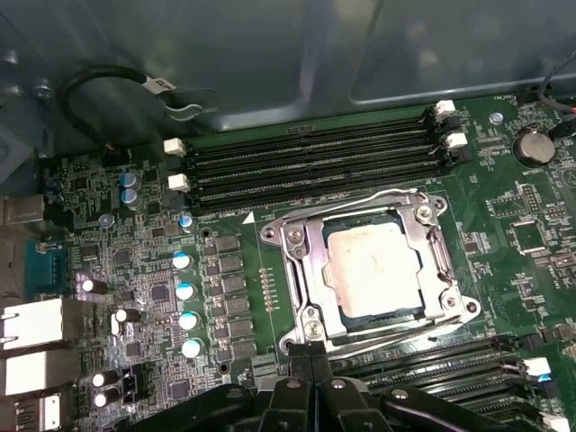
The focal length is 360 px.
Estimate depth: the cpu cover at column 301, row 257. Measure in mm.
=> about 180 millimeters
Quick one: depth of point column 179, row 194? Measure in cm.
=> about 17.1 centimeters
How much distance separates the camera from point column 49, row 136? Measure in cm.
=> about 15.5 centimeters
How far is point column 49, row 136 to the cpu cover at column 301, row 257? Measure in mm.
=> about 127 millimeters
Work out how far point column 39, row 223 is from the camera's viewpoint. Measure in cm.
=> about 16.1 centimeters
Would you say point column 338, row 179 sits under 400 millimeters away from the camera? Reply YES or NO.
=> YES
